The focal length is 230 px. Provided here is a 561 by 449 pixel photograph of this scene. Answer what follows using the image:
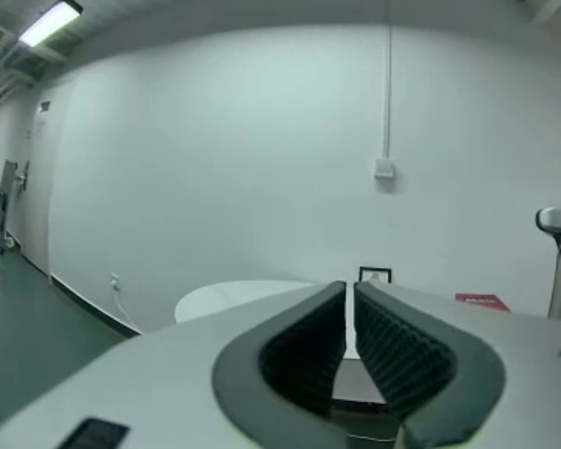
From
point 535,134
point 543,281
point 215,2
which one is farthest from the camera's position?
point 215,2

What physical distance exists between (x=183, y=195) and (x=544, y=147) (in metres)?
2.06

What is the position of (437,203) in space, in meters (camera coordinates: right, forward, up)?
(0.721, 0.938, 0.073)

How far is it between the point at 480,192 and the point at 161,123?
6.306 feet

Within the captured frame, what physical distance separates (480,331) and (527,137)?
1.41 meters

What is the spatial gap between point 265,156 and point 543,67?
5.676ft

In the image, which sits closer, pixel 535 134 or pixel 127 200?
pixel 535 134

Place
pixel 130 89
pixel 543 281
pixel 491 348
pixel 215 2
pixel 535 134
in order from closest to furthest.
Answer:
1. pixel 491 348
2. pixel 535 134
3. pixel 543 281
4. pixel 215 2
5. pixel 130 89

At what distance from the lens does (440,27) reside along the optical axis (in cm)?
80.6

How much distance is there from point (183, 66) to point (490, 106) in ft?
6.31

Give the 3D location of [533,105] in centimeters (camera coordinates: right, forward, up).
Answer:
(131.9, 67.5, 57.4)

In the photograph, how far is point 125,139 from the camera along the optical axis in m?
1.58

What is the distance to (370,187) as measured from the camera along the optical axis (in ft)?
3.42

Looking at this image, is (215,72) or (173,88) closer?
(215,72)

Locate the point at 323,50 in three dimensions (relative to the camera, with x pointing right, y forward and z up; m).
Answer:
(0.196, 1.057, 0.951)

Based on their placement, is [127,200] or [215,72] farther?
[127,200]

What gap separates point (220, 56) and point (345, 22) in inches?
31.99

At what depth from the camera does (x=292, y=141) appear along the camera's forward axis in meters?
1.16

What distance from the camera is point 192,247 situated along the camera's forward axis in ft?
4.61

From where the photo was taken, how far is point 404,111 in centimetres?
94.5

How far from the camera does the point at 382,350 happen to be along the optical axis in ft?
0.32

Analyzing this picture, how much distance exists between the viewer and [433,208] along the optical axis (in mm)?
946

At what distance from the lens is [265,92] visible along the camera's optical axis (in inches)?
46.79
